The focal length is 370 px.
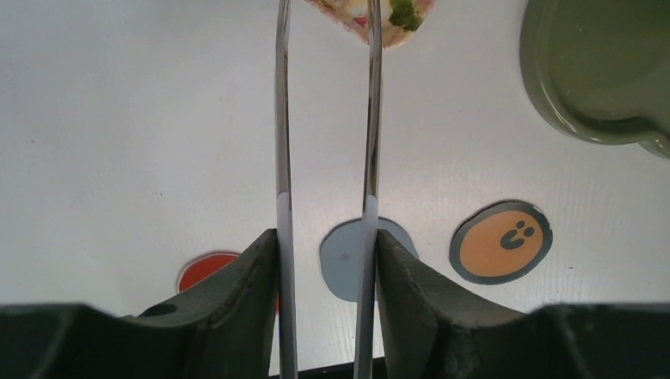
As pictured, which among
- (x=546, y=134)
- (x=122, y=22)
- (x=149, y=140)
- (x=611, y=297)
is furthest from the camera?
(x=611, y=297)

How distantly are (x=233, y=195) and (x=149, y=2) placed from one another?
141mm

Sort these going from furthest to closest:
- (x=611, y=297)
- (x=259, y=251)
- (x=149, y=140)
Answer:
(x=611, y=297) → (x=149, y=140) → (x=259, y=251)

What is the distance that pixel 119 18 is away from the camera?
0.774 ft

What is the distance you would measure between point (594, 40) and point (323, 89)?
0.639ft

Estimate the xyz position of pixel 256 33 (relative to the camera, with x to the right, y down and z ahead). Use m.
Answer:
(-0.052, -0.104, 0.247)

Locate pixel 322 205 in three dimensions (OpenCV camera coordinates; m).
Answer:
(-0.010, 0.013, 0.298)

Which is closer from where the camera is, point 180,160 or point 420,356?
point 420,356

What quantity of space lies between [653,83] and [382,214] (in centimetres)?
22.4

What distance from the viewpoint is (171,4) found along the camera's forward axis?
23.5 cm

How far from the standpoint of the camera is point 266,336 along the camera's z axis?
0.104m

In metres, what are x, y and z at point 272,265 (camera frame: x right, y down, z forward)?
(-0.019, 0.024, 0.115)

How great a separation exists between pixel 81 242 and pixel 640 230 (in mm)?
481

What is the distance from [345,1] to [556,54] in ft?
0.499

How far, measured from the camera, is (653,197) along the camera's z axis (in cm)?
32.4

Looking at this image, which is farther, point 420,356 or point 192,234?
point 192,234

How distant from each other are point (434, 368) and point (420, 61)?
0.240m

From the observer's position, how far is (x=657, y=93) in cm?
28.2

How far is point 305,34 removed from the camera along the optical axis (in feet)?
0.818

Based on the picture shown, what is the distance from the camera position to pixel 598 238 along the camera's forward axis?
0.335 metres

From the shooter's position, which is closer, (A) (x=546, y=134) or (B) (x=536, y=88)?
(B) (x=536, y=88)

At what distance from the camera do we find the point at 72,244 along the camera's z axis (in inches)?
11.49

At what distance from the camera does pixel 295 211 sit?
298 millimetres
